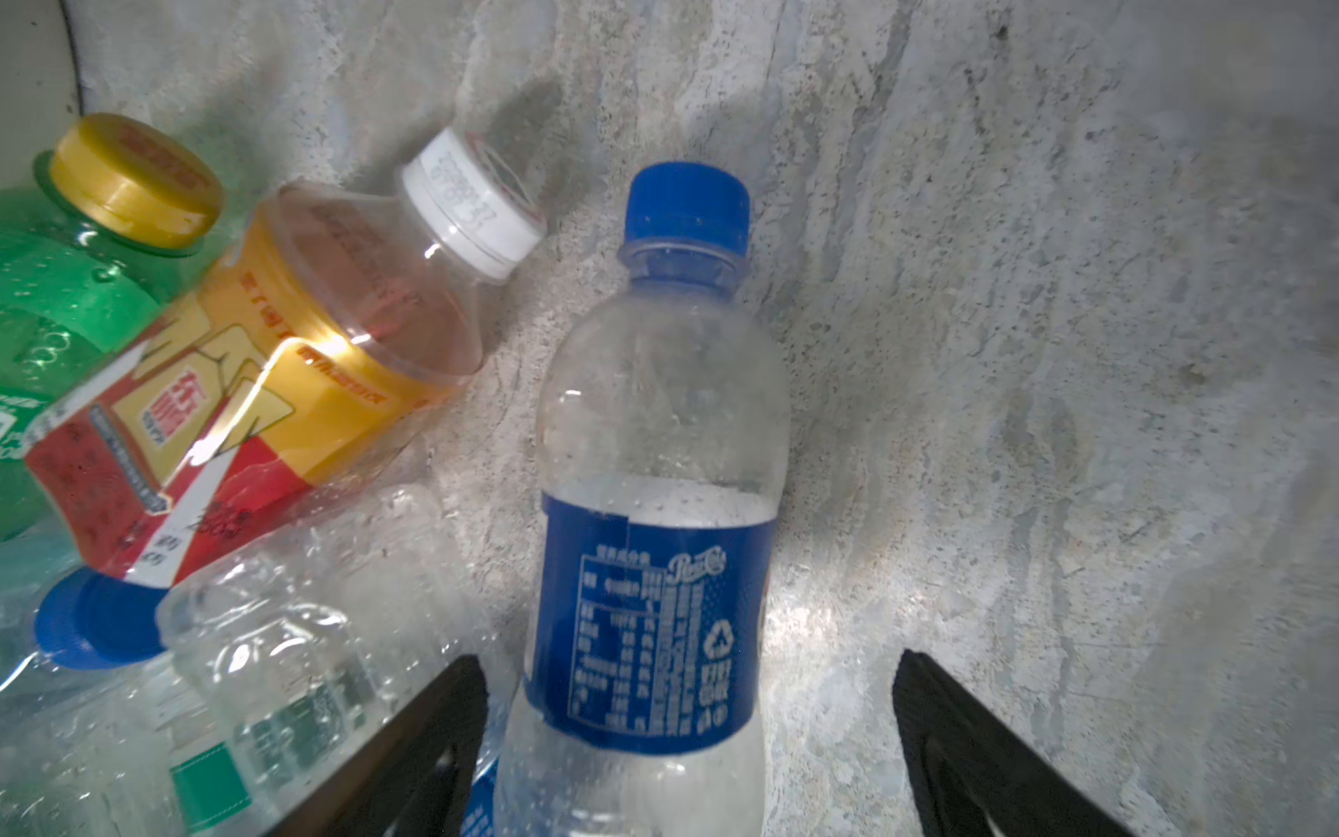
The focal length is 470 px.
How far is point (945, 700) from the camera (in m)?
0.08
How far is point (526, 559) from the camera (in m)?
0.16
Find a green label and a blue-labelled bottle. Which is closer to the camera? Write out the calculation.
Green label: pixel (211, 792), depth ~ 13.5 cm
Blue-labelled bottle: pixel (634, 730), depth ~ 8.9 cm
Depths: 8.9 < 13.5
Closer: blue-labelled bottle
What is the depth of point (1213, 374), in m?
0.12
